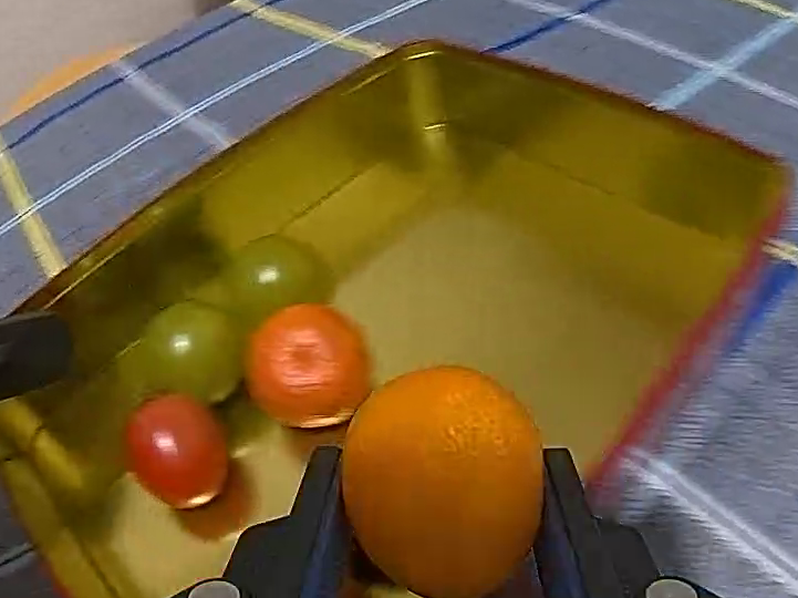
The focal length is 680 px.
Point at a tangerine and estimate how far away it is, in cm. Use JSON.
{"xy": [439, 472], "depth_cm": 9.8}
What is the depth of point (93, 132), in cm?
38.2
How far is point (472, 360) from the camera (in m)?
0.224
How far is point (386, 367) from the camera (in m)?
0.227
